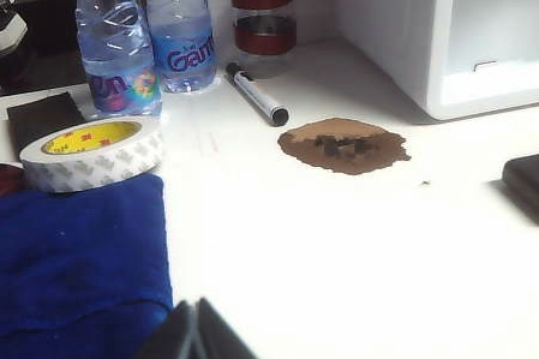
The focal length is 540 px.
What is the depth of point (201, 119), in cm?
53.6
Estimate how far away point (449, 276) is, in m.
0.313
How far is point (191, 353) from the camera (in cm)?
8.1
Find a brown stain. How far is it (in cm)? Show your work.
Position in the image: (340, 144)
Edge pixels: (283, 133), (409, 158)
Size in the image = √((409 − 283)² + (158 − 133)²) = 128 px
True size ≈ 10.9 cm
Depth = focal length × true size / size in the image = 540 × 10.9 / 128 = 46.0 cm
